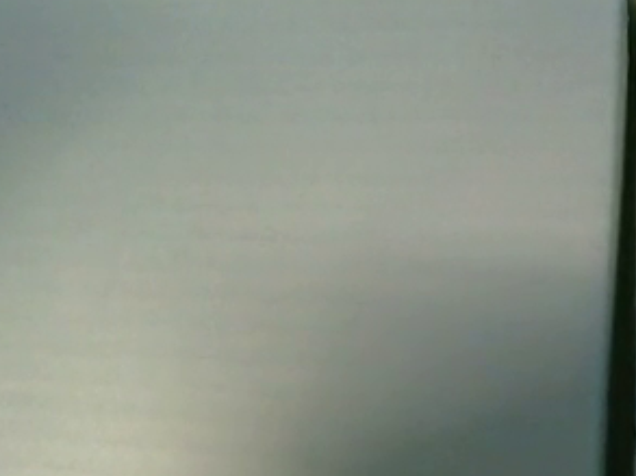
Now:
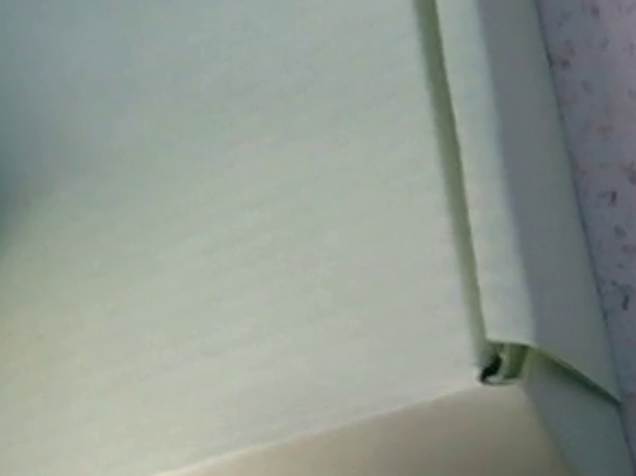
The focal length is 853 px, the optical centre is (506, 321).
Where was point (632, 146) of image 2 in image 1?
out of view
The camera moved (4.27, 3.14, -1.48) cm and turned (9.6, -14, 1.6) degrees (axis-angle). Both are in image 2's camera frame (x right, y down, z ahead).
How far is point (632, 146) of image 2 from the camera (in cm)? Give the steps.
In image 1: out of view, so can't triangulate
Depth ≈ 13.5 cm
